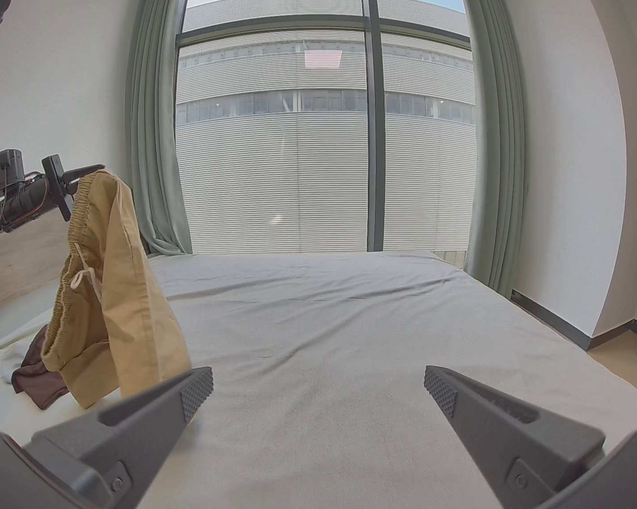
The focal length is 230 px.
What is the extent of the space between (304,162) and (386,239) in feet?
2.440

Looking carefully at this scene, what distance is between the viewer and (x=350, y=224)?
1.578 meters

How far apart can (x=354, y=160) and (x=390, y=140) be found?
10.73 inches

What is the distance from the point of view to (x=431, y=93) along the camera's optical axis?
124.9 centimetres

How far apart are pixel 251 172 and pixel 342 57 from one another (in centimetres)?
102.3

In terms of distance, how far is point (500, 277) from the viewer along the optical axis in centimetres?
139.0

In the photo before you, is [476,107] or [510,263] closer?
[476,107]

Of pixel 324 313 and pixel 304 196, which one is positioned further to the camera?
pixel 304 196

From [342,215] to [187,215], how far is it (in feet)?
3.611

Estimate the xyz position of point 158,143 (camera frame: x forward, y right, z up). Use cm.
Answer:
(121.9, -103.3, 71.7)

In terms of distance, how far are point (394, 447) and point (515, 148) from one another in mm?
1796

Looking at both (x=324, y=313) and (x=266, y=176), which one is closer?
(x=324, y=313)

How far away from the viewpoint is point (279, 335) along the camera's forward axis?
24.28 inches

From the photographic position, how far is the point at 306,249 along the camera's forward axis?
1.613 m

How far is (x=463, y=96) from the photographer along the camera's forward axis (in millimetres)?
1236

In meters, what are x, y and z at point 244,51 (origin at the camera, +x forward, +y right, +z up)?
(1.248, -0.514, 1.418)

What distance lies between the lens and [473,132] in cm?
129.3

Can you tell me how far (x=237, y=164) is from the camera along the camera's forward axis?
1452mm

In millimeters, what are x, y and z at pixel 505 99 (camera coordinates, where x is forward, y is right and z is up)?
(1091, 1255, 1037)

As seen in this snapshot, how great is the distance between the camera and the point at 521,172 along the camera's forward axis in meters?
1.199

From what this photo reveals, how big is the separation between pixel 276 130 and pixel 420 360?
1.503 metres
